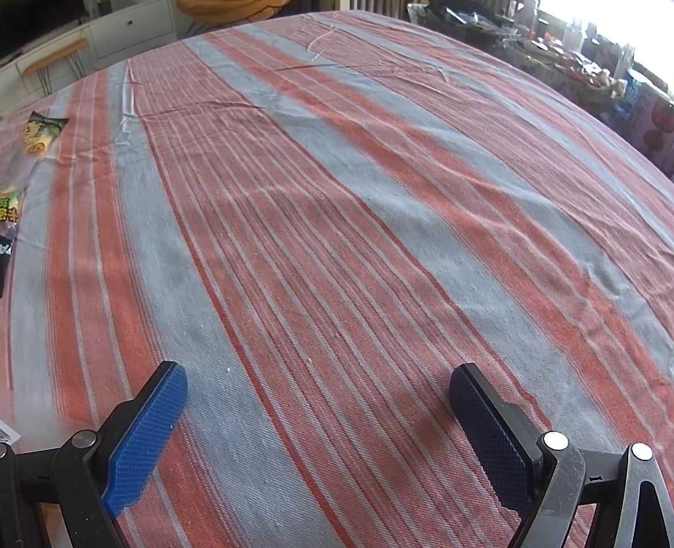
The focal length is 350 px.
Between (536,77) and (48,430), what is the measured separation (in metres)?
0.687

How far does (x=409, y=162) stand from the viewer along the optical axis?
0.195 metres

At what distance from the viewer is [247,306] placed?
0.135 metres

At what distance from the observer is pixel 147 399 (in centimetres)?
8.4

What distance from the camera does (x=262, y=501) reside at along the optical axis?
0.092 meters

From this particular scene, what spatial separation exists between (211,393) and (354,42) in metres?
0.398

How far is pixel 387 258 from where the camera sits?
152 millimetres

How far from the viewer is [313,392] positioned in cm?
11.6

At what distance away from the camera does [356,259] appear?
0.495 feet

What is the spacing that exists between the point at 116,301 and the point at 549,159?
0.285 meters

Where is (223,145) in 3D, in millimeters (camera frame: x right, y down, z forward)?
(-72, -82, 203)

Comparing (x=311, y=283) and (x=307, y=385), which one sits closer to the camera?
(x=307, y=385)

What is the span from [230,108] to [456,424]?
24.9cm

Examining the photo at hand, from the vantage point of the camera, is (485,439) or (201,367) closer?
(485,439)

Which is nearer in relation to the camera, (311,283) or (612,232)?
(311,283)

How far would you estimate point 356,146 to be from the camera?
0.667 feet

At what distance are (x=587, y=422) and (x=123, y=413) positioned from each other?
0.540 feet

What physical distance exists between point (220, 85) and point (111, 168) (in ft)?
0.428

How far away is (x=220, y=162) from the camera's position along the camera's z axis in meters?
0.191

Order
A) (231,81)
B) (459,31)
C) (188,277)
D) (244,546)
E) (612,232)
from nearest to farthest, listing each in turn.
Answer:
(244,546) → (188,277) → (612,232) → (231,81) → (459,31)

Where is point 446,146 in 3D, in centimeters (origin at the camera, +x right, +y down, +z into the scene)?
(7.2, -8.3, 20.9)

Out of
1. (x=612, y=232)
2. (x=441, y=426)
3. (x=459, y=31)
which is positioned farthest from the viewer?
(x=459, y=31)

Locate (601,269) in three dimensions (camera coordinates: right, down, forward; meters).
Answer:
(0.148, -0.002, 0.153)
